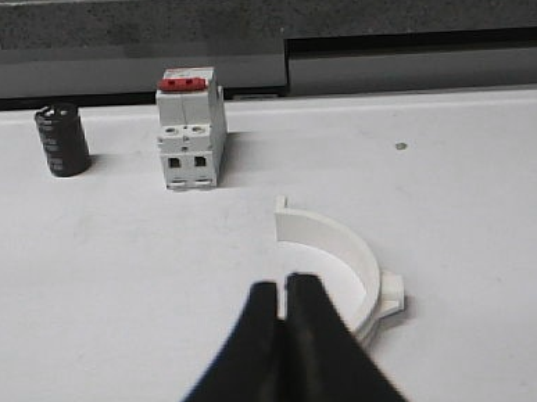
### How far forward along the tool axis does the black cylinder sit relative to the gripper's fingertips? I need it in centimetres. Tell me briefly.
Something like 34.5 centimeters.

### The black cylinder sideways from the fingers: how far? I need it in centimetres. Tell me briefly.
From here, 15.7 centimeters left.

